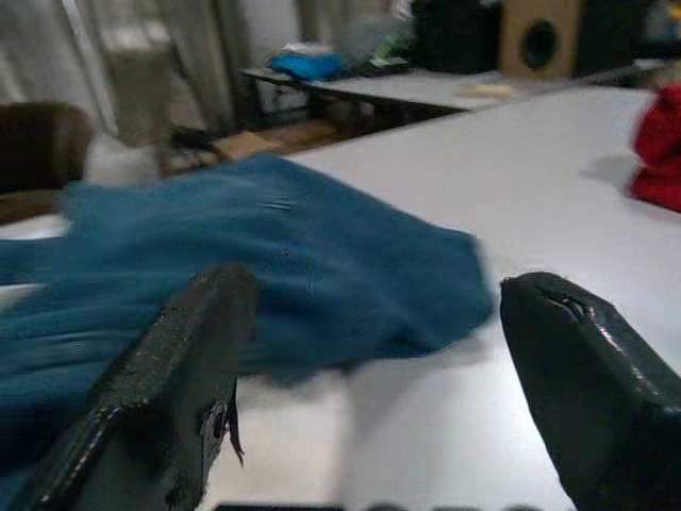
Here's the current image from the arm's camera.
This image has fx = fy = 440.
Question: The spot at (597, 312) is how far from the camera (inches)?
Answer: 2.9 inches

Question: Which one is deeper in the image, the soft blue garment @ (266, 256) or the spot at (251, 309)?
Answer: The soft blue garment @ (266, 256)

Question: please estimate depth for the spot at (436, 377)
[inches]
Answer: 9.6 inches

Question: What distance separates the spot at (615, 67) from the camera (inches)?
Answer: 39.5 inches

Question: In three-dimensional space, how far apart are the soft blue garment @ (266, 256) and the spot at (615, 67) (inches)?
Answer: 45.4 inches

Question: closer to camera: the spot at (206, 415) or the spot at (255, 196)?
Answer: The spot at (206, 415)

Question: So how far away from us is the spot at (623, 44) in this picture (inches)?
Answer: 38.7 inches

